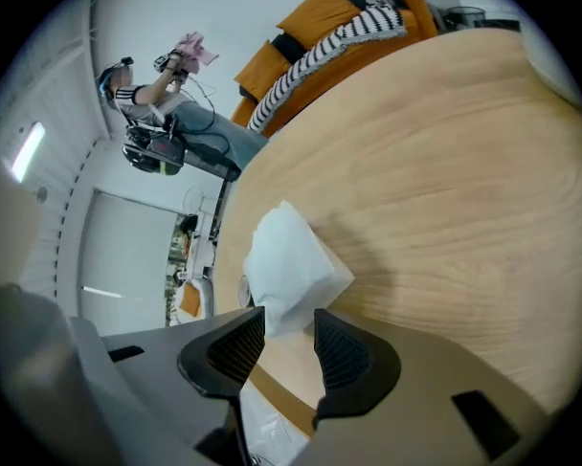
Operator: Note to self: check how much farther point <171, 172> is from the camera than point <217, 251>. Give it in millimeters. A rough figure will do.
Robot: Point <171, 172> sits 223 millimeters further back.
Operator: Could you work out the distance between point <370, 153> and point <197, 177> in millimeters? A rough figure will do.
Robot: My estimate is 3174 millimeters.
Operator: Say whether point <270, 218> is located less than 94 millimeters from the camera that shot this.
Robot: No
